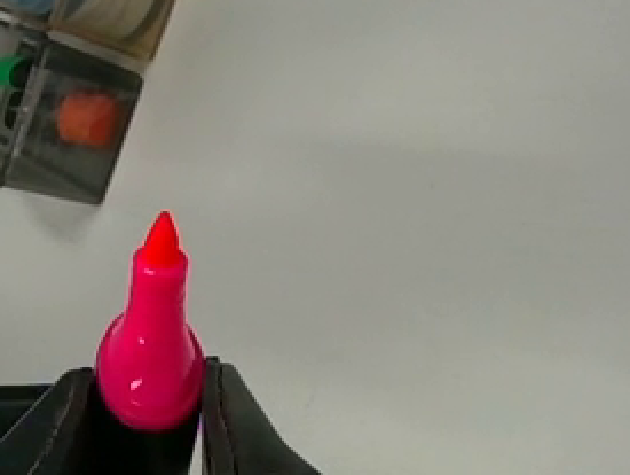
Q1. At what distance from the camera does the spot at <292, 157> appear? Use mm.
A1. 384 mm

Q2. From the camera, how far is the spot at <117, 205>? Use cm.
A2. 46.3 cm

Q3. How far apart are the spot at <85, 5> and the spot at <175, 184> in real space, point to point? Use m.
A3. 0.096 m

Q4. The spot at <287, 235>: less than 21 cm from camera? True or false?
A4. False

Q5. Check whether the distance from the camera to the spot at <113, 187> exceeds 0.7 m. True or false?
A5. False

